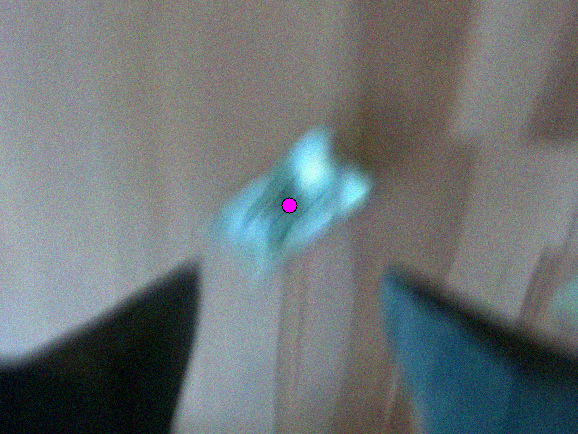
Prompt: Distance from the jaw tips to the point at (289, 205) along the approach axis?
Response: Roughly 5.1 cm

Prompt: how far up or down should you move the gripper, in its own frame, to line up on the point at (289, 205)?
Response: 0.8 cm up

